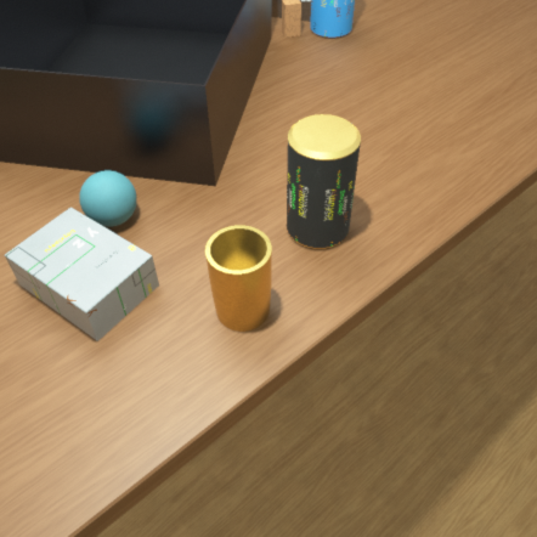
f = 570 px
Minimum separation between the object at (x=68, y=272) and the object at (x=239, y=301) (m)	0.06 meters
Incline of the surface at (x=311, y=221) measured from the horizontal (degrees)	90 deg
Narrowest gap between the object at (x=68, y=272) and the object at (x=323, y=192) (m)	0.14 meters
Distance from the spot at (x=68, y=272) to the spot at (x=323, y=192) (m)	0.24 meters
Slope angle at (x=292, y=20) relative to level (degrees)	90 deg
